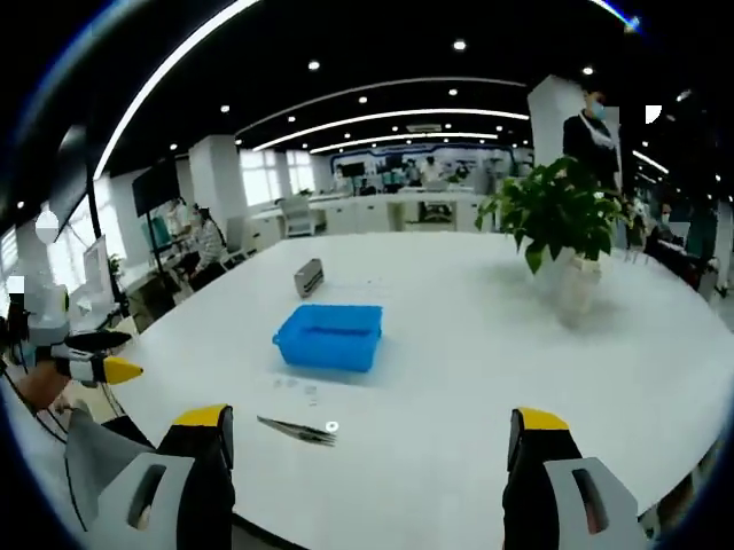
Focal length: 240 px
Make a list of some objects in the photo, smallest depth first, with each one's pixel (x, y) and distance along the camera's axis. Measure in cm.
- metal tweezers: [303, 433]; 24.9 cm
- blue plastic box: [358, 352]; 32.7 cm
- gray stapler: [310, 276]; 56.7 cm
- black computer monitor: [392, 162]; 457.1 cm

